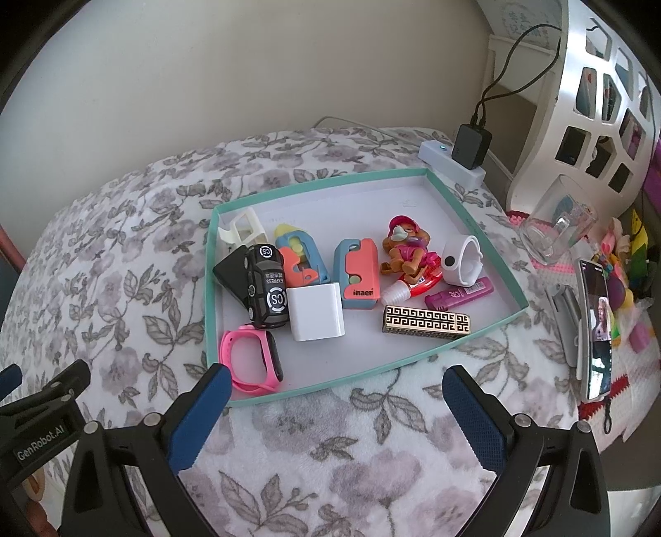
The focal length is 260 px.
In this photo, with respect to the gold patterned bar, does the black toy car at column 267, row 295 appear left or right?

left

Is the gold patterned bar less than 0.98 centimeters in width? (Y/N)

N

